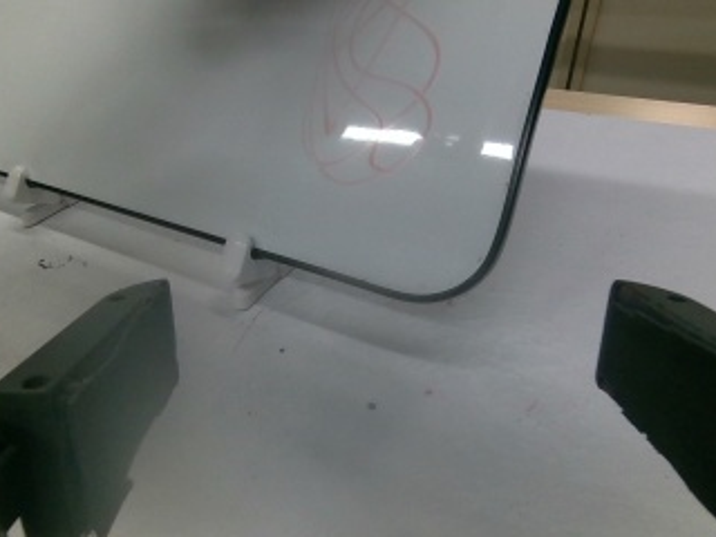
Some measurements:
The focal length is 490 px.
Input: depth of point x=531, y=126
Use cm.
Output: 17.2 centimetres
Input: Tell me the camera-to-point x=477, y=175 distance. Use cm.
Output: 17.7 centimetres
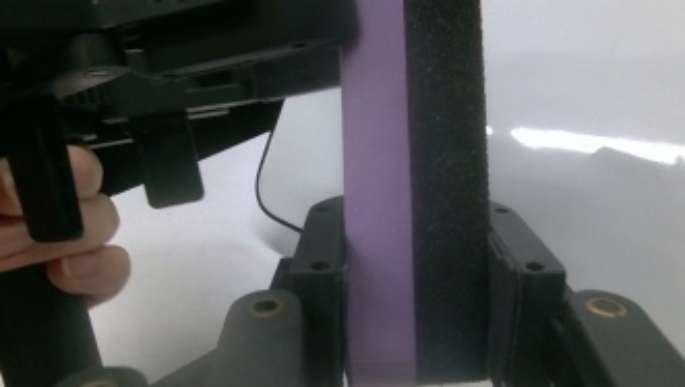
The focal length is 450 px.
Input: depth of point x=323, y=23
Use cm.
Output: 8.5 centimetres
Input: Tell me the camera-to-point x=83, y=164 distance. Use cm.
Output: 13.8 centimetres
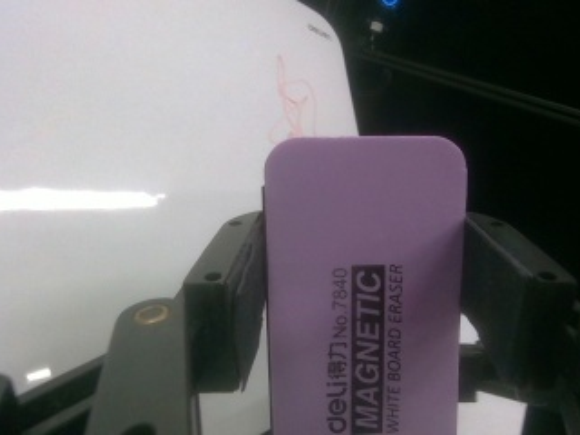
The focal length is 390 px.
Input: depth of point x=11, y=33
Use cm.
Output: 16.7 centimetres
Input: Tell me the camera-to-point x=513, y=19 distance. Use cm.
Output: 98.3 centimetres
